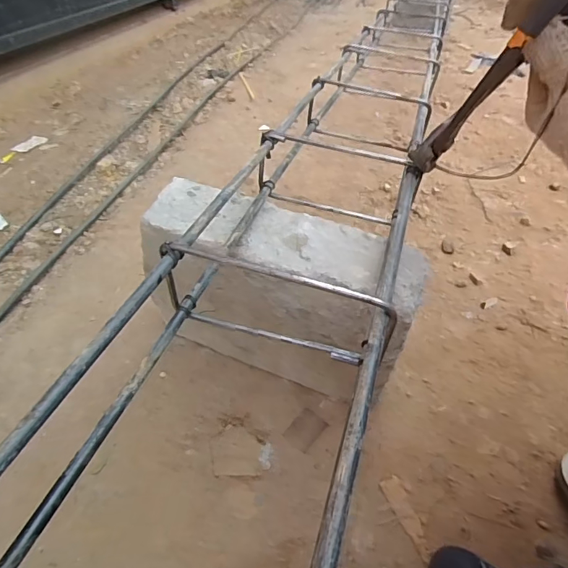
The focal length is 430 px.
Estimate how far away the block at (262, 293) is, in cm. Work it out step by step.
Edges: (141, 238), (408, 332)
Real span ≈ 29.1 cm
Apparent span = √((408 − 141)² + (332 − 238)²) = 283 px
Distance = focal length × real span ÷ apparent span = 430 × 29.1 ÷ 283 = 44.2 cm
